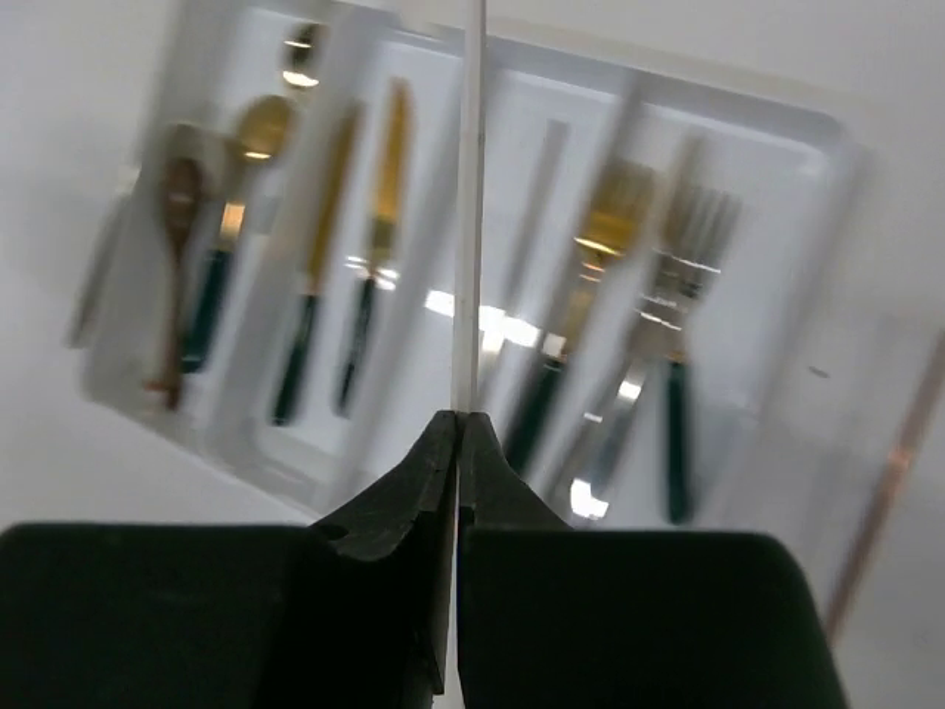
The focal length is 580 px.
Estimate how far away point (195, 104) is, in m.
0.36
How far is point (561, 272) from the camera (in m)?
0.30
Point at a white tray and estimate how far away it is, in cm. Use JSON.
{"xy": [786, 158], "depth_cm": 27.5}
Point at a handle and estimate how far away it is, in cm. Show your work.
Pixel: (293, 380)
Edge pixels: (282, 425), (315, 296)
Span in pixels = sqrt((315 - 282)^2 + (425 - 296)^2) = 133 px
True span: about 8.0 cm
Distance = focal length * true span / span in pixels = 580 * 8.0 / 133 = 34.9 cm
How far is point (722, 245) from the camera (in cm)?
28.3
